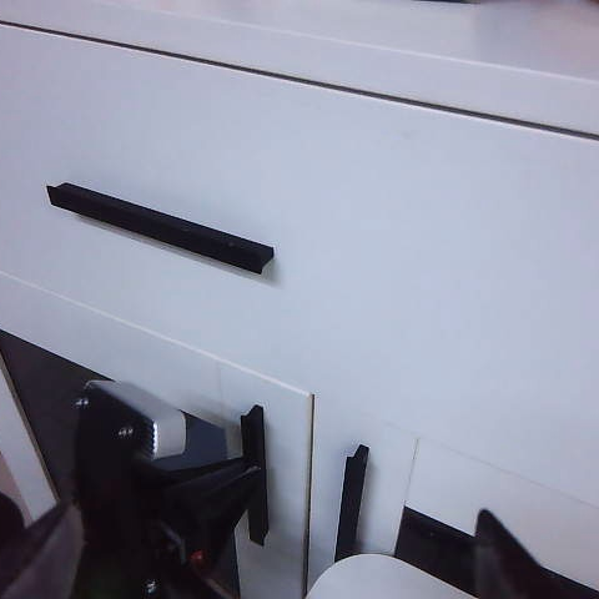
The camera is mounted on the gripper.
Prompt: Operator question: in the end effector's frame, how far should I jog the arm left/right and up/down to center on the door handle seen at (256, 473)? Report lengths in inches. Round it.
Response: left: 2, down: 9

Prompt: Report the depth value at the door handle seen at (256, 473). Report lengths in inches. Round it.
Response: 15

